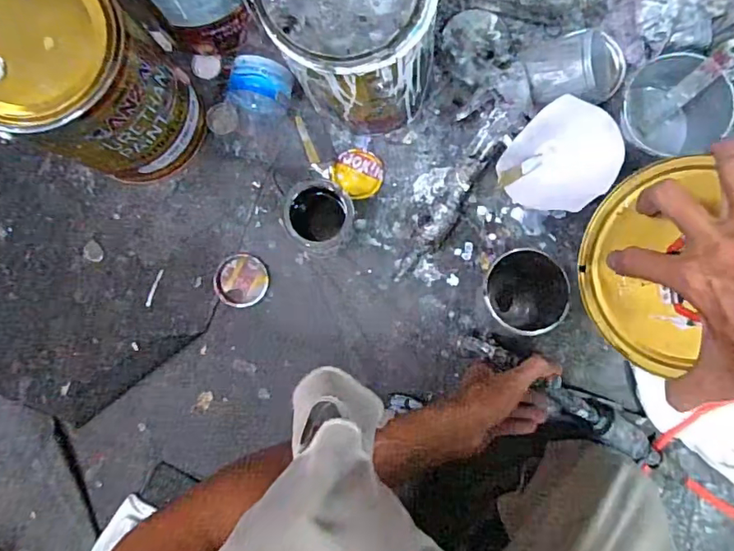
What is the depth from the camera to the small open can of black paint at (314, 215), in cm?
59.5
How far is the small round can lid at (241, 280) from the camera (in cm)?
63.6
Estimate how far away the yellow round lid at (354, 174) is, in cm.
64.8
